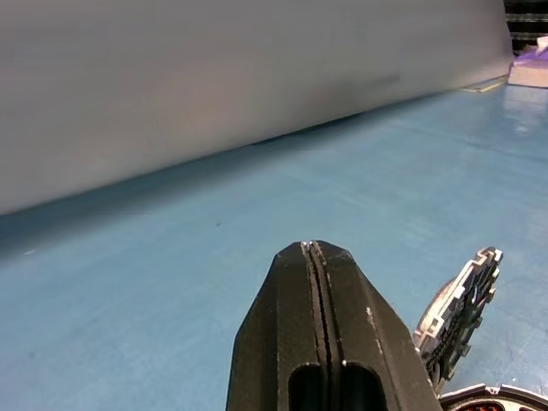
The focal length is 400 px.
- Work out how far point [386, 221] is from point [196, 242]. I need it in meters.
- 0.191 meters
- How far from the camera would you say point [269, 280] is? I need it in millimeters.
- 82 millimeters
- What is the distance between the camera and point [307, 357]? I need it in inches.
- 2.5 inches
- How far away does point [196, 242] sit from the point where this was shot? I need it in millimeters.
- 383 millimeters
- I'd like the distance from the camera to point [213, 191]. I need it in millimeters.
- 471 millimeters
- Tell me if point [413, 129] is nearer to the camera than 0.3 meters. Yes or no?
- no
